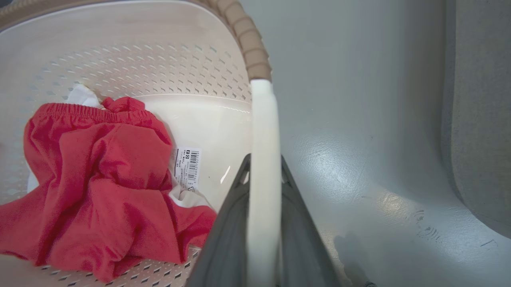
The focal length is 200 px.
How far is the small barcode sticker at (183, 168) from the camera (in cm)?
24.8
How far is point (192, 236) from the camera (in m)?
0.198
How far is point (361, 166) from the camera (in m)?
0.332
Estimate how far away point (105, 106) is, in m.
0.233
